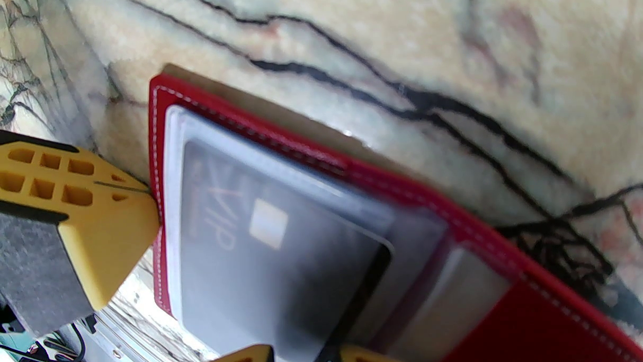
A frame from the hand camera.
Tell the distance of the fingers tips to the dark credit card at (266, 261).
2.7cm.
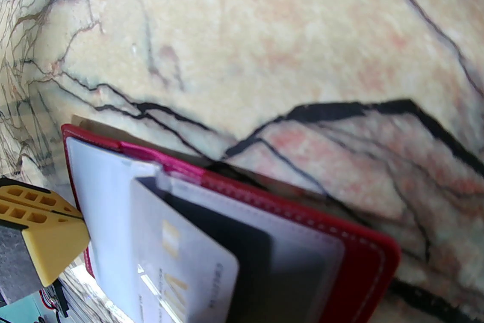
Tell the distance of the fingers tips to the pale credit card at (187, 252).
2.8cm.
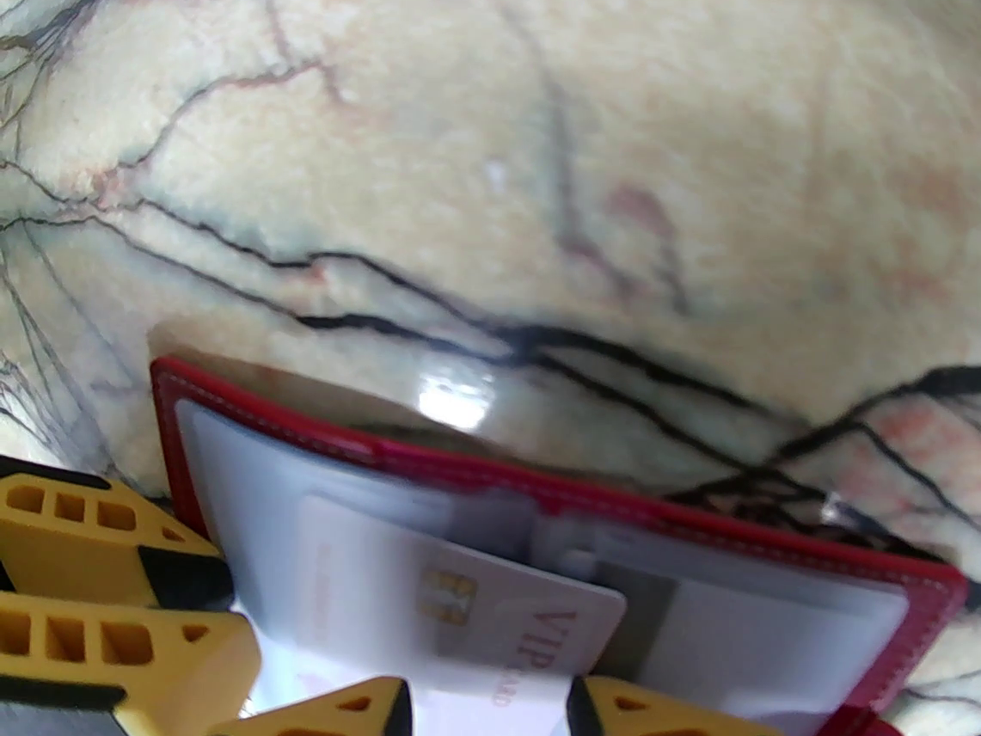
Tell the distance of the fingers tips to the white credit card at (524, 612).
1.1cm.
